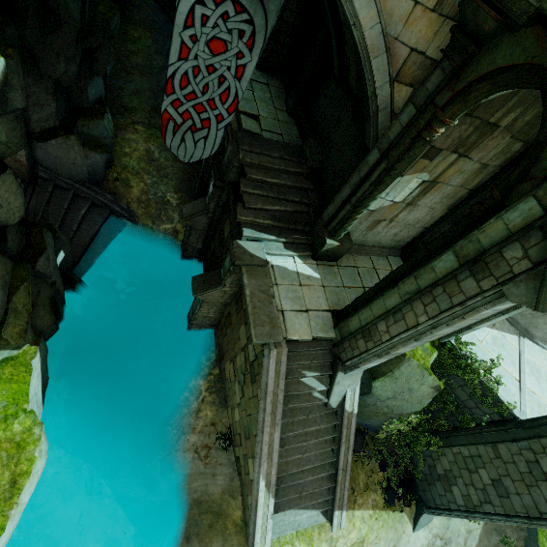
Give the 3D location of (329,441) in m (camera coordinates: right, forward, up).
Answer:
(1.67, 9.39, -5.03)

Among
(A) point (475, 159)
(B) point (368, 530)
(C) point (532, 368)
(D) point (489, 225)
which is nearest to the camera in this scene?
(D) point (489, 225)

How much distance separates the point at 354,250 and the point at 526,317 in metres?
7.83

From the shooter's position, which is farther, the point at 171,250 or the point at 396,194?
the point at 171,250

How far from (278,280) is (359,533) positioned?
8532mm

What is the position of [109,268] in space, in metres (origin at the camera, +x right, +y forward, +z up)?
(-6.88, 13.01, 0.23)

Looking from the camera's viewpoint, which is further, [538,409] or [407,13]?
[538,409]

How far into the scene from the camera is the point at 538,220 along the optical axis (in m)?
4.49

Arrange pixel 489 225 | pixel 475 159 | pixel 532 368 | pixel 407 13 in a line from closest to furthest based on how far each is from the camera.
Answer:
pixel 489 225
pixel 407 13
pixel 475 159
pixel 532 368

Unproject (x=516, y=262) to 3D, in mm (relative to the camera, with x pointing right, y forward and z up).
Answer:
(3803, 4826, 177)

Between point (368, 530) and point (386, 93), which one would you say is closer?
point (386, 93)

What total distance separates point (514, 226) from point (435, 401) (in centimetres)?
917

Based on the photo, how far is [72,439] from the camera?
389 inches

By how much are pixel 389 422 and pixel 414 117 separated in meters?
9.69

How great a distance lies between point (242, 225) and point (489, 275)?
6.25 m

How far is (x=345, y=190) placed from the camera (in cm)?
869

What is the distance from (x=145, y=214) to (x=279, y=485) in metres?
11.9

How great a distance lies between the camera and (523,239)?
4741 mm

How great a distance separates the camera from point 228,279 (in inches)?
373

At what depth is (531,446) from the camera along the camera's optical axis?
791 cm

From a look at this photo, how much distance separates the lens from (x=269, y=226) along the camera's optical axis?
31.5ft

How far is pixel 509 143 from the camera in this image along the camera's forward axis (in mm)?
7891

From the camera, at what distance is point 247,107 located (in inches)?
437
